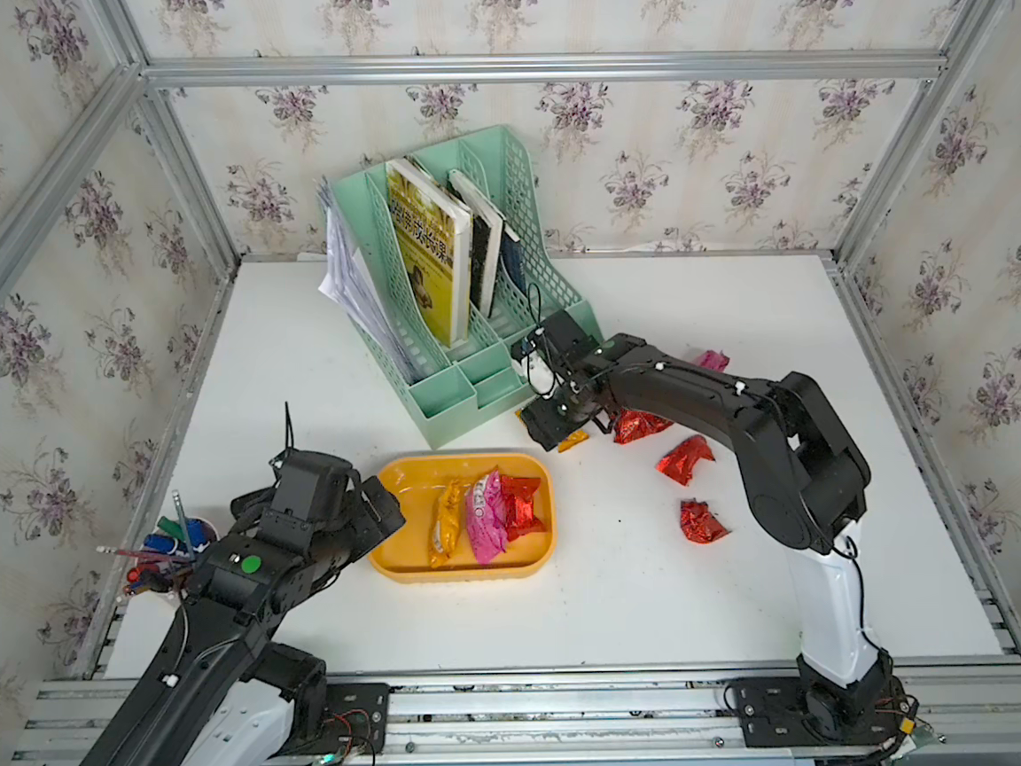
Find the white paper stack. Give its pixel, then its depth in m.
(344, 280), 0.796 m
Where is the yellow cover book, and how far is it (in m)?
(435, 230), 0.946 m
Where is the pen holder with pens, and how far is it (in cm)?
(177, 539), 78.2 cm
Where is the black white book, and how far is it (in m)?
(486, 222), 0.982 m
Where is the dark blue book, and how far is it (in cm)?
(514, 264), 105.8 cm
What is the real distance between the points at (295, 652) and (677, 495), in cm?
53.4
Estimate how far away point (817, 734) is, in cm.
72.6
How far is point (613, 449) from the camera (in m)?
0.978
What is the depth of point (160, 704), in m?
0.458
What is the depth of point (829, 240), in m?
1.278
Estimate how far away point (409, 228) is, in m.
1.009
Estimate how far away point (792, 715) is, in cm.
74.3
